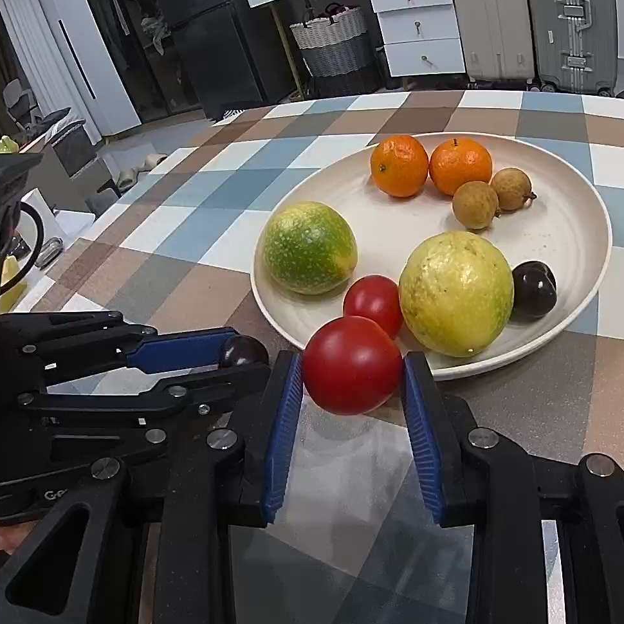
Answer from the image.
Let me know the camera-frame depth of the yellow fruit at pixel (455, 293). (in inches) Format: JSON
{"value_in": 6.1}

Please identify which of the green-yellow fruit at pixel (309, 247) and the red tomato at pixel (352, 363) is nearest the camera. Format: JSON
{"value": "red tomato"}

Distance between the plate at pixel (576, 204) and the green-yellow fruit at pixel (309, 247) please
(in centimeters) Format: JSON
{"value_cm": 17.0}

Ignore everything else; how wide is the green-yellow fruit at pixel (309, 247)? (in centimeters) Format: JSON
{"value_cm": 5.7}

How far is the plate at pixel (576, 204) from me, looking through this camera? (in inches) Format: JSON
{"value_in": 8.7}

